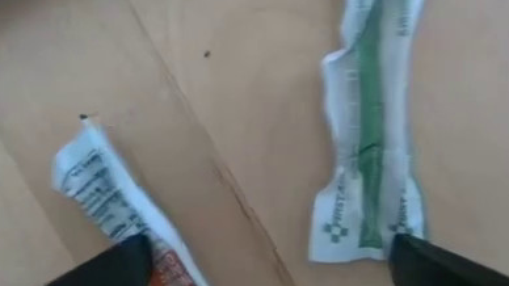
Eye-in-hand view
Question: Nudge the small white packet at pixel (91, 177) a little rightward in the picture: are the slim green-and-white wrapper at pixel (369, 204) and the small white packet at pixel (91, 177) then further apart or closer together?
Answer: closer together

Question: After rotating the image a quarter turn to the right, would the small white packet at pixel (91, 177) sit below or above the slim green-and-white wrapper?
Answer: above

